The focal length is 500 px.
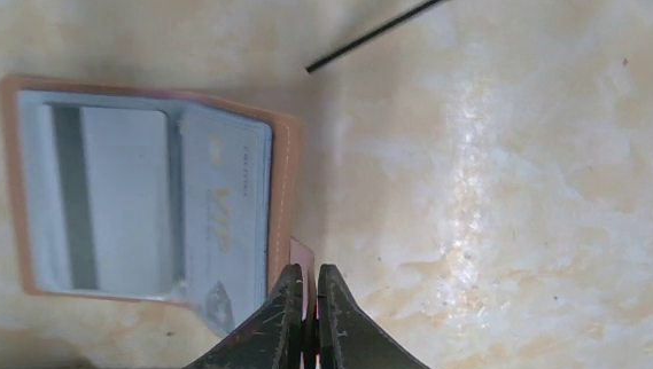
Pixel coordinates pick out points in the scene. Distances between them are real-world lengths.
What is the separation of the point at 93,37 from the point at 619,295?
0.263m

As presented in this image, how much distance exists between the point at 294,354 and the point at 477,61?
159mm

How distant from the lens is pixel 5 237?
24.1 cm

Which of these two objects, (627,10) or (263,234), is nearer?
(263,234)

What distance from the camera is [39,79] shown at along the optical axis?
0.219m

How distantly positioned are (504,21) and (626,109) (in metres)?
0.064

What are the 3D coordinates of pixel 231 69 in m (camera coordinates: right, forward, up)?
(-0.040, 0.213, 0.049)

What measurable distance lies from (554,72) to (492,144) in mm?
38

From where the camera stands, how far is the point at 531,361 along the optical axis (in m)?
0.240

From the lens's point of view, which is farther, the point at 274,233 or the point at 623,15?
the point at 623,15

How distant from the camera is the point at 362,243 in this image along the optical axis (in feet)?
0.753

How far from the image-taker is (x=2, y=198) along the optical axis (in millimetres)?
236

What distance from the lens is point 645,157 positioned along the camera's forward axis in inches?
8.30

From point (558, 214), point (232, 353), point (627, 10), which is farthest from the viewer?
point (558, 214)

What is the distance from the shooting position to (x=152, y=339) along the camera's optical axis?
0.251m

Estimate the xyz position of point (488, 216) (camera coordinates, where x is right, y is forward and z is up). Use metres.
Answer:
(0.073, 0.222, -0.014)

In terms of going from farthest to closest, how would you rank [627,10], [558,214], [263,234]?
[558,214]
[627,10]
[263,234]

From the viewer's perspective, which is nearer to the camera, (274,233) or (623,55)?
(274,233)

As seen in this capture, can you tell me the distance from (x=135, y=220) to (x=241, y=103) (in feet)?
0.232

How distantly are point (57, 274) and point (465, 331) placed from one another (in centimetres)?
19.7

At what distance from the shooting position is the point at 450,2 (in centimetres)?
20.0

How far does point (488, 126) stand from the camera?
0.695ft

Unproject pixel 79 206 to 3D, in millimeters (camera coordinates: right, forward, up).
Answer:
(-110, 221, -10)
